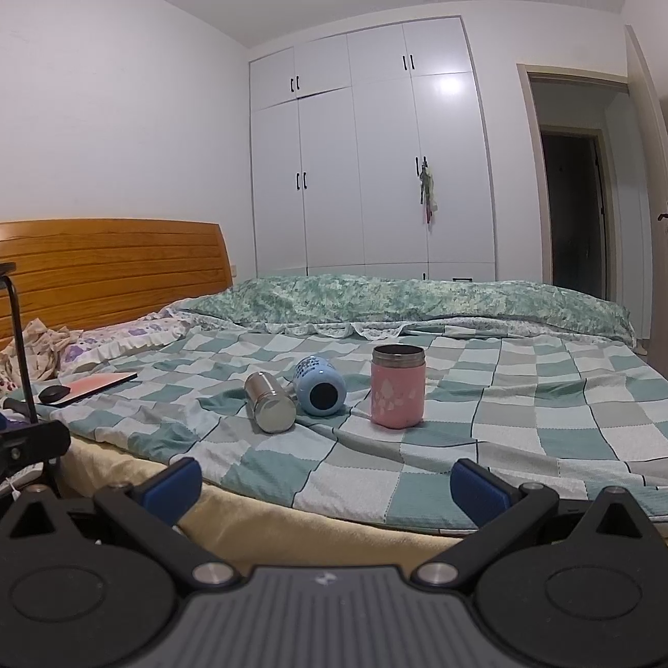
**Question:** For my lab report, what is the width of the silver steel cup at <269, 401>?
**Answer:** 0.061 m

**Question:** What is the distance between the camera and the light blue cup at <319, 386>?
**Answer:** 0.602 m

**Question:** which one is more distant the pink cup at <397, 386> or the wooden headboard at <95, 267>
**Answer:** the wooden headboard

